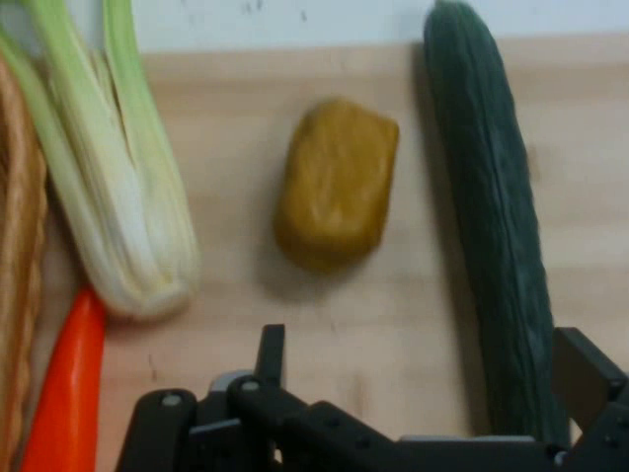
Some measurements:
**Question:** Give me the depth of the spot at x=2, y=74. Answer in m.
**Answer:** The depth is 0.285 m.

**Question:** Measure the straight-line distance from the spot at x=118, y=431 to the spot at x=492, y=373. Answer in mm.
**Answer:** Close to 186 mm.

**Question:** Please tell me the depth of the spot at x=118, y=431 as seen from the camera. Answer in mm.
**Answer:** Around 298 mm.

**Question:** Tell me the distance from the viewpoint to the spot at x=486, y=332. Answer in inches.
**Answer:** Its depth is about 11.8 in.

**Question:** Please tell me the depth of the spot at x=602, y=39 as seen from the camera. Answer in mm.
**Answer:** The depth is 363 mm.

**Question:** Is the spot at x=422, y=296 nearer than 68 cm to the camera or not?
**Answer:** yes

